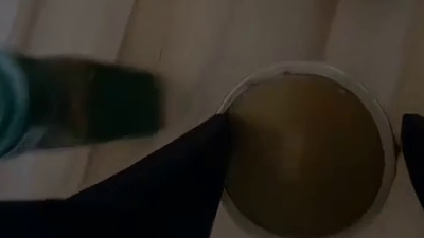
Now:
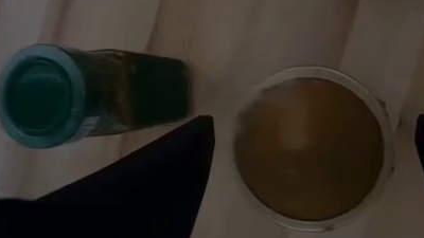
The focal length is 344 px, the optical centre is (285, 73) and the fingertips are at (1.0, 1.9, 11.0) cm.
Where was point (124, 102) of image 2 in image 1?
[77, 111]
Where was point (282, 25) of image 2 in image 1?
[257, 32]
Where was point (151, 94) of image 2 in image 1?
[112, 104]
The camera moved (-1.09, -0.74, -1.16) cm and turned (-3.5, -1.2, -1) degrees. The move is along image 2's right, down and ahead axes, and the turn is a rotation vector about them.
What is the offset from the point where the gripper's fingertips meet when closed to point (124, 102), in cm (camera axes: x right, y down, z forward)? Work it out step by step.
Same point in image 1: (77, 111)
Lens distortion: small
Corrected for the turn = (77, 111) rotated by (3.5, 1.2, 1) degrees = (87, 86)
Shift in x = 87 − 124 = -37 px
Pixels from centre = 87 − 285 = -198 px
Depth = (focal length × move right − pixels from centre × move ahead) ÷ shift = (344 × (-1.09) − (-198) × (-1.16)) ÷ (-37) = (-374.96 − 229.68) ÷ (-37) = -604.64 ÷ (-37) = 16.3 cm
Right of the camera = (x − centre x) × depth ÷ focal length = (124 − 285) × 16.3 ÷ 344 = -7.6 cm
Down from the camera = (y − centre y) × depth ÷ focal length = (102 − 73) × 16.3 ÷ 344 = 1.4 cm
Offset = (right, down, depth) − fingertips = (-7.6, 1.4, 16.3) − (1.0, 1.9, 11.0) = (-8.6, -0.5, 5.3) cm
If I closed now, would that point be between the fingertips? no
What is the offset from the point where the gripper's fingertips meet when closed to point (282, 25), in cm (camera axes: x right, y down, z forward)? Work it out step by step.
Same point in image 1: (257, 32)
Lens distortion: small
Corrected for the turn = (257, 32) rotated by (3.5, 1.2, 1) degrees = (265, 10)
Shift in x = 265 − 282 = -17 px
Pixels from centre = 265 − 285 = -20 px
Depth = (focal length × move right − pixels from centre × move ahead) ÷ shift = (344 × (-1.09) − (-20) × (-1.16)) ÷ (-17) = (-374.96 − 23.2) ÷ (-17) = -398.16 ÷ (-17) = 23.4 cm
Right of the camera = (x − centre x) × depth ÷ focal length = (282 − 285) × 23.4 ÷ 344 = -0.2 cm
Down from the camera = (y − centre y) × depth ÷ focal length = (25 − 73) × 23.4 ÷ 344 = -3.3 cm
Offset = (right, down, depth) − fingertips = (-0.2, -3.3, 23.4) − (1.0, 1.9, 11.0) = (-1.2, -5.2, 12.4) cm
If I closed now, would that point be between the fingertips? no
